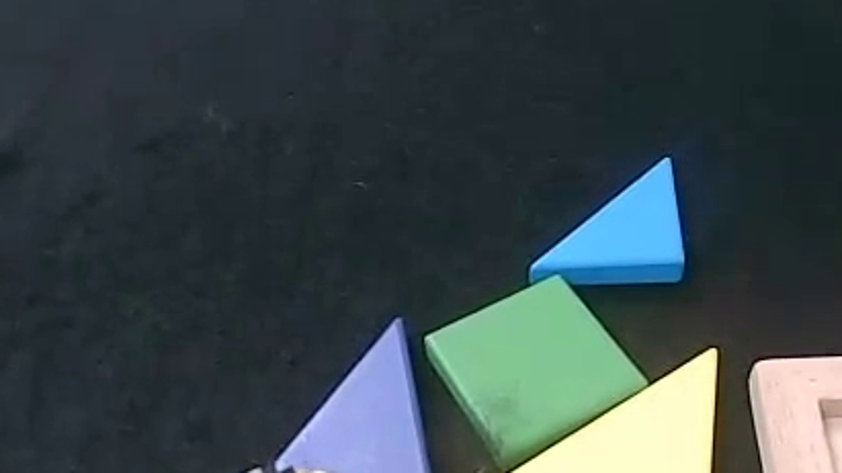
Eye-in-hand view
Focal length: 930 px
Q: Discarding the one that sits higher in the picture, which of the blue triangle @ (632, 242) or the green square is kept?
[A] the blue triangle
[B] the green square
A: B
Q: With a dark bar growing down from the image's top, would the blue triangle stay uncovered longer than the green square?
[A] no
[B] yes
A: A
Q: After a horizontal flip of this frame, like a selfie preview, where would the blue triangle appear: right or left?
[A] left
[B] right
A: A
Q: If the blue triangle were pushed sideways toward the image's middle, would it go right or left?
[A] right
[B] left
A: B
